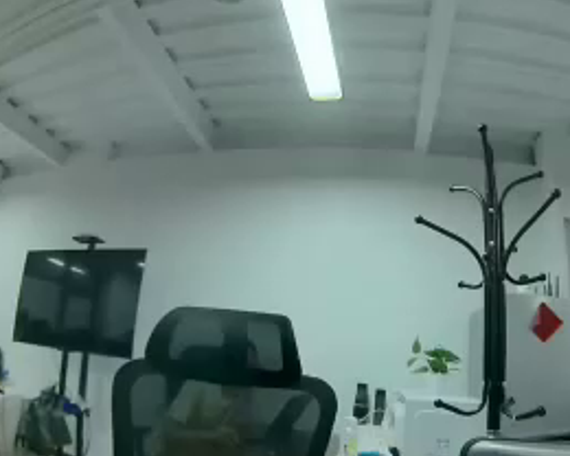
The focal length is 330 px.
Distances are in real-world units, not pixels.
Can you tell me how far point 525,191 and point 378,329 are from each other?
4.586ft

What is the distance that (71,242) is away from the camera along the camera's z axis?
278.5cm

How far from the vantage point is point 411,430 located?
0.850m

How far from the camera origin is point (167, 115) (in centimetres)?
267.6

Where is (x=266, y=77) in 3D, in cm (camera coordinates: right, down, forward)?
(-14.4, -98.1, 219.6)

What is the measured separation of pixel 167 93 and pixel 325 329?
5.991 ft

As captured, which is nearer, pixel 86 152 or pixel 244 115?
pixel 244 115

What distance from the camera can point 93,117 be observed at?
2790 millimetres

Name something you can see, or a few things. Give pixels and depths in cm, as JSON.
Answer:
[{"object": "chair", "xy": [220, 408], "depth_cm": 64.4}, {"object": "rack", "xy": [492, 261], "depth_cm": 67.0}]

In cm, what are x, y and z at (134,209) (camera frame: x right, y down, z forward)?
(-121.3, -17.7, 272.4)

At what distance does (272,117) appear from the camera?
2.529 meters

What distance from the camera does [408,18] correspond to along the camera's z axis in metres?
1.577

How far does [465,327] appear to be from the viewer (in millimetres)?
1704

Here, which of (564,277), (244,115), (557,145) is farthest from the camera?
(244,115)

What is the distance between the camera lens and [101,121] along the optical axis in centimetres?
284.1

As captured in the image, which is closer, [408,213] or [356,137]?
[408,213]

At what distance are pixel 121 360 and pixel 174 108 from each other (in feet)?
5.809

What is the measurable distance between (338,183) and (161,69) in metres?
1.362
